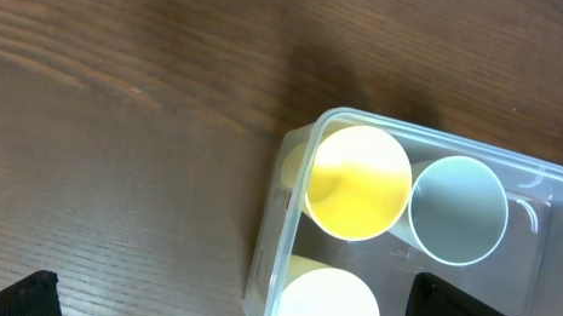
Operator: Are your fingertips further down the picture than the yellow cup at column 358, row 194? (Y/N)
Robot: Y.
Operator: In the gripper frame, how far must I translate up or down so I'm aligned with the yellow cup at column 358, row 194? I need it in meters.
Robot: For the arm to point straight at the yellow cup at column 358, row 194, its up/down shift in the gripper's own frame is 0.095 m down.
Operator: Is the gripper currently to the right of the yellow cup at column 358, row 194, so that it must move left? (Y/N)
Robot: N
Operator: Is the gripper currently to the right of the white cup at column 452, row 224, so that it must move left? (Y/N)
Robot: N
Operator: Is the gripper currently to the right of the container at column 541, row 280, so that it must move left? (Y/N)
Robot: N
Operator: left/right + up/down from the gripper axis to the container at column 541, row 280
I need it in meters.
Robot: The sideways and vertical offset from the gripper's axis to the container at column 541, row 280 is 0.318 m right and 0.216 m down.
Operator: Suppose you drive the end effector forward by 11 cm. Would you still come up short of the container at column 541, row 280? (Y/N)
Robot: Y
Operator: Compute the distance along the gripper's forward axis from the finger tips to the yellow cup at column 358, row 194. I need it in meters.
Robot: Counting only the direction the gripper points, the yellow cup at column 358, row 194 is ahead of the jaw tips by 0.198 m.
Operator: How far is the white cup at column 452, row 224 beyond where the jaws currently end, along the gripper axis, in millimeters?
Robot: For the fingertips to be even with the white cup at column 452, row 224, the arm must advance 183 mm.
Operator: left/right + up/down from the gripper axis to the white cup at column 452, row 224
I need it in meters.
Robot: The alignment correction needed for the white cup at column 452, row 224 in the gripper's own frame is 0.177 m right and 0.114 m down.
